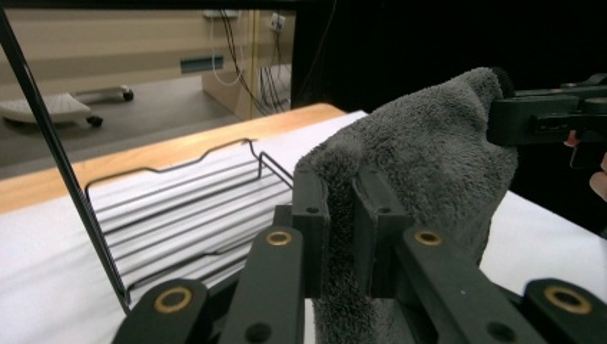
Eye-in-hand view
How far into the scene is the towel near [428, 158], counting from the camera? Round it. Answer in a sentence. -> Looking through the camera, the towel near [428, 158] is about 14 cm away.
I'm wondering how far pixel [156, 207] is from the towel near [428, 158]. Round it. Answer in a sentence. -> Taking depth into account, the towel near [428, 158] and pixel [156, 207] are 32 cm apart.
depth from camera for the rack near [186, 215]
Round it. Answer in a sentence. -> The image puts the rack near [186, 215] at a depth of 36 cm.
How do pixel [428, 129] and pixel [372, 56] compare, which is closer to the camera? Answer in a sentence. -> In the depth comparison of pixel [428, 129] and pixel [372, 56], the closer one is pixel [428, 129].
Taking 20 cm as the threshold, is pixel [360, 187] beyond it from the camera? -> No.
Give the depth of pixel [378, 268] relative to the camera. Round it. Answer in a sentence. -> The estimated depth of pixel [378, 268] from the camera is 8 cm.
From this vantage point, how far off is pixel [156, 207]? Round it. Answer in a sentence. -> Pixel [156, 207] lies at roughly 36 cm from the camera.
Which has more distance from the camera: pixel [511, 241] or pixel [152, 244]? Answer in a sentence. -> In terms of distance to the camera, between pixel [152, 244] and pixel [511, 241] the larger belongs to pixel [511, 241].
